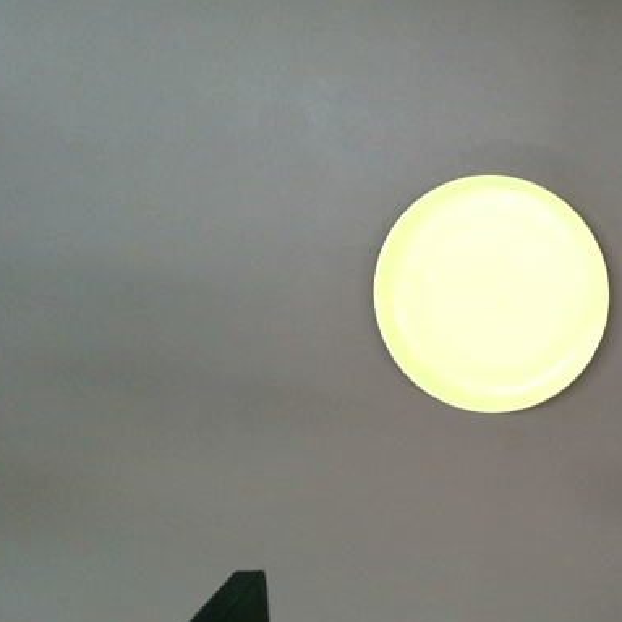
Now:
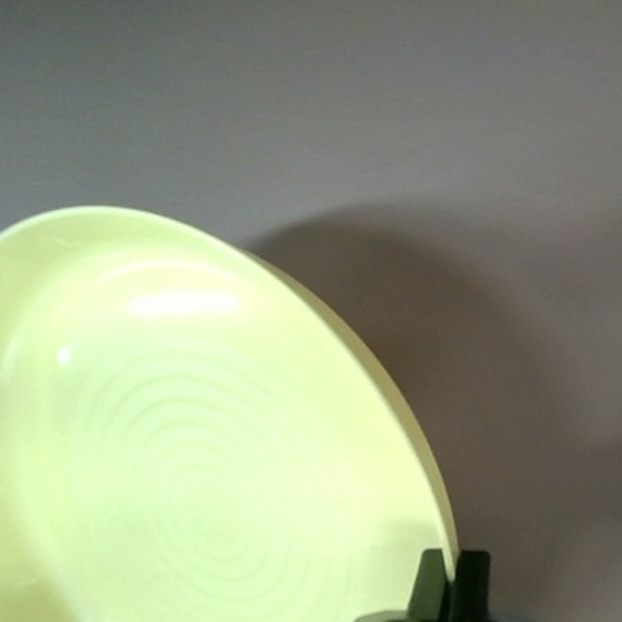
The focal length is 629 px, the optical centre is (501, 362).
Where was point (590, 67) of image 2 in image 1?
[544, 57]
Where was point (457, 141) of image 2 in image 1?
[477, 63]
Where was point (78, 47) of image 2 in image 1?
out of view
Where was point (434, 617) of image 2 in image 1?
on the gripper
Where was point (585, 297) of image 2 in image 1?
[503, 154]
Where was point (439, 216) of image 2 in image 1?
[456, 92]
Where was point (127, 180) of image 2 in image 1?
[319, 12]
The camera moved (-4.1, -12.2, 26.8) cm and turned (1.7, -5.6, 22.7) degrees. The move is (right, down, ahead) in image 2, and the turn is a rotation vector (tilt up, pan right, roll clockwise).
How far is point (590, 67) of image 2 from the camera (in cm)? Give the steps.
In image 1: (544, 57)
Lens distortion: small
Without the rotation = (544, 57) rotated by (-1.7, 5.6, -22.7) degrees = (487, 74)
Parallax in x = 487 - 590 = -103 px
Pixels from centre = 487 - 501 = -14 px
Depth = (focal length * move right - pixels from centre * move ahead) / parallax = (629 * (-4.1) - (-14) * 26.8) / (-103) = (-2578.9 - (-375.2)) / (-103) = -2203.7 / (-103) = 21.4 cm
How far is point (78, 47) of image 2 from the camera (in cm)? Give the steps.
In image 1: out of view, so can't triangulate
Depth by eye ~ 23.3 cm
